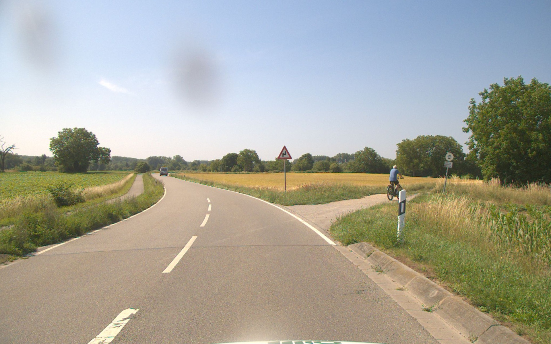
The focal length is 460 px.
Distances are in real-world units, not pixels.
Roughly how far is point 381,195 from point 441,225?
16.4m

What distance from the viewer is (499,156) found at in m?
43.7

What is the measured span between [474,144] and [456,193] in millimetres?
23684

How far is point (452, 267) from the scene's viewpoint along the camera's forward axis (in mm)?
6522

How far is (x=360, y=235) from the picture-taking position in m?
9.92

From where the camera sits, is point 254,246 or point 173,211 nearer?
point 254,246

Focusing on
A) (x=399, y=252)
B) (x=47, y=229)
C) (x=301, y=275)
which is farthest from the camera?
(x=47, y=229)

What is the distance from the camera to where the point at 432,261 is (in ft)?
23.0

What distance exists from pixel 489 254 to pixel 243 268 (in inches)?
169

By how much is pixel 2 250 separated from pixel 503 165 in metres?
44.4

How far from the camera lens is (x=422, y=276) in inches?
242

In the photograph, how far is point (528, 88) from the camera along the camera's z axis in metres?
44.4

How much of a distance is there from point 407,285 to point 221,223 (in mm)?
8224

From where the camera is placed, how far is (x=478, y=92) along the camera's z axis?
153 ft

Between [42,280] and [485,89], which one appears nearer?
[42,280]

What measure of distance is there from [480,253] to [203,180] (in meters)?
60.7

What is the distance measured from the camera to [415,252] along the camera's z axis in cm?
727

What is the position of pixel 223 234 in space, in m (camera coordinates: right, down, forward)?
(-1.40, 1.54, 11.57)

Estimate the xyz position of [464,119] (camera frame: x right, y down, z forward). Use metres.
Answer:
(19.80, -5.06, 49.83)

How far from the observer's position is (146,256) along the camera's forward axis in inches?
339

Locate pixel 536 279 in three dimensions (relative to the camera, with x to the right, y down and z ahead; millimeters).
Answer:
(3296, 1358, 5952)

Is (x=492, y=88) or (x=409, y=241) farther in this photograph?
(x=492, y=88)

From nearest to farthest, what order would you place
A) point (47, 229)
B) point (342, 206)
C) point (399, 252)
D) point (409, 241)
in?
point (399, 252) → point (409, 241) → point (47, 229) → point (342, 206)
